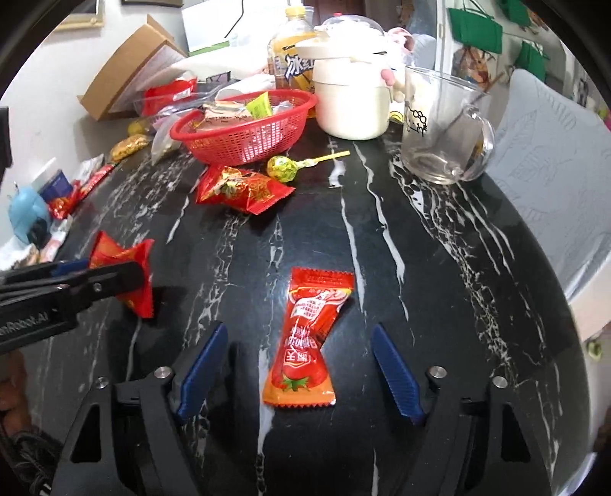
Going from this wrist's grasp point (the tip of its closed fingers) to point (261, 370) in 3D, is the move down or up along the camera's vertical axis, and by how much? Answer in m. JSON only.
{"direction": "down", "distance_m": 0.022}

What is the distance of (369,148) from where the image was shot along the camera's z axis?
252 millimetres

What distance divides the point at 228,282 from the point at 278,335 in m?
0.051

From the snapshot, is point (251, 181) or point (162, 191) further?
point (162, 191)

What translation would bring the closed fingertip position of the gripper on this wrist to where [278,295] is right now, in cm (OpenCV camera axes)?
(-1.4, -1.5, 1.3)

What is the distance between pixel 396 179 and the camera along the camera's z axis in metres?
0.208

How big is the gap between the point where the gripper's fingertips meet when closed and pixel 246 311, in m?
0.035

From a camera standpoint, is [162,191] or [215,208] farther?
[162,191]

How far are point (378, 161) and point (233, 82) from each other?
0.553 metres

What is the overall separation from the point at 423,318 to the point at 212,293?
13.3cm

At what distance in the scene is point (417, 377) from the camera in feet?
0.215

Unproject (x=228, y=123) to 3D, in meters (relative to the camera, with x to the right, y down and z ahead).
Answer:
(-0.078, -0.149, 0.216)

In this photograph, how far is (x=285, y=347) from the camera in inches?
4.31

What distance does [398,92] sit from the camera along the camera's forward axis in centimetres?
21.2

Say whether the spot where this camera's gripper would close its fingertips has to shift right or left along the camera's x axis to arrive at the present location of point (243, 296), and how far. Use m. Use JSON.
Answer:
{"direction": "left", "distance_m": 0.037}

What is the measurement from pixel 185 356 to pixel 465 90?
0.803 ft

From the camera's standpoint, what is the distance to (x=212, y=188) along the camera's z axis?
18.2 centimetres

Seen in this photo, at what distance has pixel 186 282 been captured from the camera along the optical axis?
0.153 m

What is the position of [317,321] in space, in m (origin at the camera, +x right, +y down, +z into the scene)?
(0.009, 0.032, 0.119)

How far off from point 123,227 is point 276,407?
0.778 feet

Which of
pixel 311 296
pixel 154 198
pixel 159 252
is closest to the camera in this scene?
pixel 311 296

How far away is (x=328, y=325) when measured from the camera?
121 millimetres

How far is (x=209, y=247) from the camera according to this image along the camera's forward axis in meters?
0.172

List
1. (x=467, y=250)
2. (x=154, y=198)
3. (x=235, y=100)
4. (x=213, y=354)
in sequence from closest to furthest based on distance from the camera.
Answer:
(x=213, y=354)
(x=467, y=250)
(x=154, y=198)
(x=235, y=100)

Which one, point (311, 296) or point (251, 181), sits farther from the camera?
point (251, 181)

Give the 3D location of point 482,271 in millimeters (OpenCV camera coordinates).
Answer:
(135, 8, 137)

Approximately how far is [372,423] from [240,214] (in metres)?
0.178
